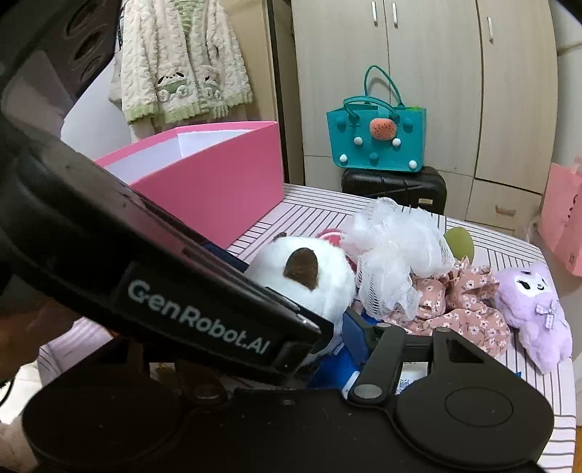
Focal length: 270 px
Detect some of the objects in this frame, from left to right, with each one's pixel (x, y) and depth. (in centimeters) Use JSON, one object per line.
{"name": "white fluffy jacket", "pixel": [182, 59], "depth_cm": 73.9}
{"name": "pink box", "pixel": [219, 179], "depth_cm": 26.8}
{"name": "teal handbag", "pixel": [367, 132], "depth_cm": 72.2}
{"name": "black suitcase", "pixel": [425, 189], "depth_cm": 71.7}

